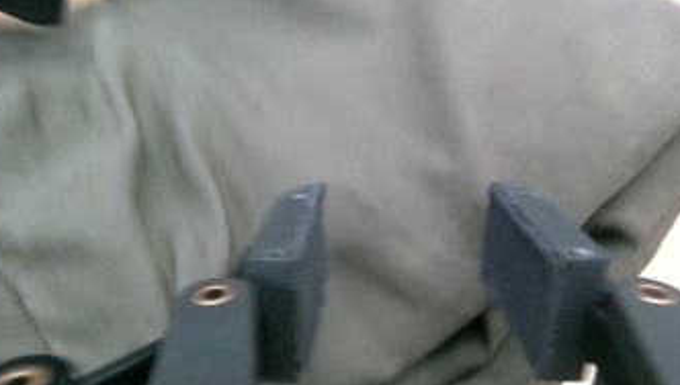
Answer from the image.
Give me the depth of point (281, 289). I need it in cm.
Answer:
7 cm
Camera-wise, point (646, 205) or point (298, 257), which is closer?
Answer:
point (298, 257)
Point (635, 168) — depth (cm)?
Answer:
12 cm
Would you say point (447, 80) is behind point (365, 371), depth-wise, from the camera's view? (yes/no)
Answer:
yes
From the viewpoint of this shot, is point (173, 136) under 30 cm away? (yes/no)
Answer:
yes
